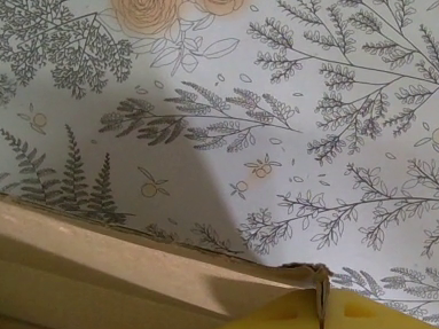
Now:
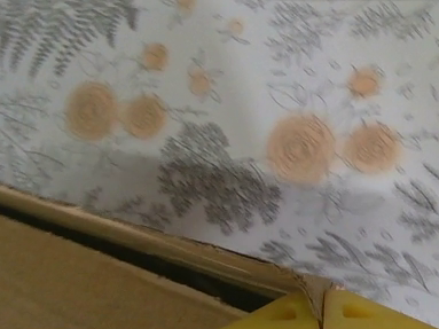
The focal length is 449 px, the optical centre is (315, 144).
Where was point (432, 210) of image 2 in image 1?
[289, 46]
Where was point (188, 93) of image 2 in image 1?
out of view
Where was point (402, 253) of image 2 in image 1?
[262, 94]
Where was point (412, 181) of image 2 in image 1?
[266, 20]
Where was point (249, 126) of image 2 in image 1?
out of view
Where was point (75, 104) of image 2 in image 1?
out of view
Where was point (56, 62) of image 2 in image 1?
out of view
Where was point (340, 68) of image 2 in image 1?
out of view
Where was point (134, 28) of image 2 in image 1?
out of view
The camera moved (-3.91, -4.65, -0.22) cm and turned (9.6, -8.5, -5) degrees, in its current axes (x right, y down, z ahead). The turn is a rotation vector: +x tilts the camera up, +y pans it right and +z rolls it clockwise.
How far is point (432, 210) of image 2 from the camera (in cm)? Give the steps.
In image 1: (289, 46)
Lens distortion: small
Corrected for the turn = (289, 46) rotated by (-9.6, 8.5, 5) degrees = (361, 124)
Parallax in y = 124 - 210 = -86 px
Pixels from centre = 124 - 144 = -20 px
Depth = (focal length * move down - pixels from centre * move ahead) / parallax = (449 * (-4.65) - (-20) * (-0.22)) / (-86) = (-2087.85 - 4.4) / (-86) = -2092.25 / (-86) = 24.3 cm
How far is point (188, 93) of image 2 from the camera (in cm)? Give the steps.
In image 1: out of view, so can't triangulate
Estimated depth ≈ 28.3 cm
